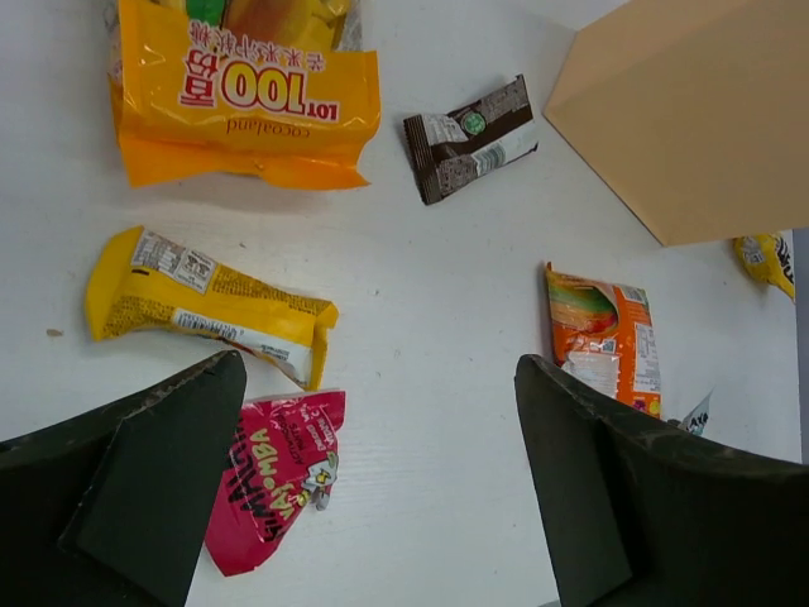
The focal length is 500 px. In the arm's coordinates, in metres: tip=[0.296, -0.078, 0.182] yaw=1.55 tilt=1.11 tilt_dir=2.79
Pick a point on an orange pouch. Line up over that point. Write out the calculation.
Orange pouch: at (604, 347)
Going straight down, the gripper lands at: (232, 365)
Offset right in the image ≈ 0.295 m
Offset up in the image ≈ 0.017 m
Image right, in the arm's axes = (cos(yaw), sin(yaw)) = (cos(1.55), sin(1.55)) = (0.021, 1.000)
Image up, in the arm's axes = (-sin(yaw), cos(yaw)) = (-1.000, 0.021)
Move = offset right × image right + offset up × image up = 0.295 × (0.021, 1.000) + 0.017 × (-1.000, 0.021) = (-0.011, 0.295) m
Goal = tip + move = (0.296, -0.078) + (-0.011, 0.295) = (0.285, 0.217) m
Length of the move = √((-0.011)² + 0.295²) = 0.295 m
Already lined up (within 0.02 m)? 0.295 ≥ 0.02, so no
